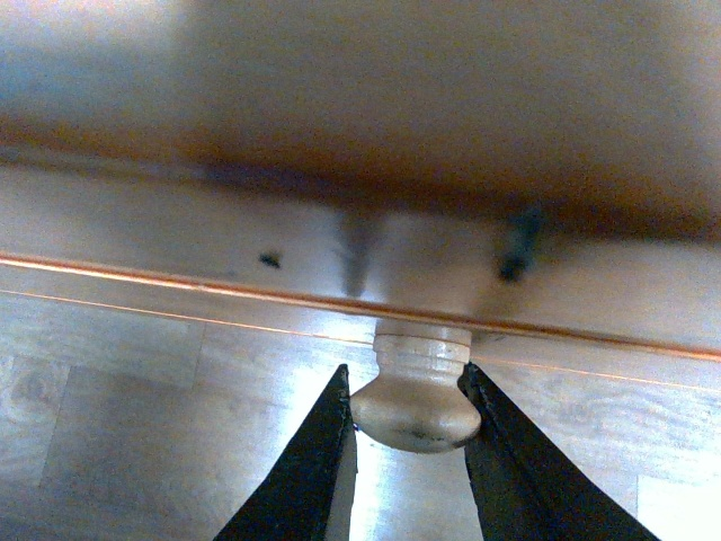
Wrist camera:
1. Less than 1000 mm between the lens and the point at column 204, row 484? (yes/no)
yes
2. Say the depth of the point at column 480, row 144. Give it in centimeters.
about 4.4 cm
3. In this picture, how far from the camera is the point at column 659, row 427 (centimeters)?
about 40.2 cm
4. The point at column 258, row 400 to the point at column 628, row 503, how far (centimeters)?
about 34.3 cm
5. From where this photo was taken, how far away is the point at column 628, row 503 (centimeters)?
about 39.1 cm
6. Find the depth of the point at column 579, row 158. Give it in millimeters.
about 45 mm
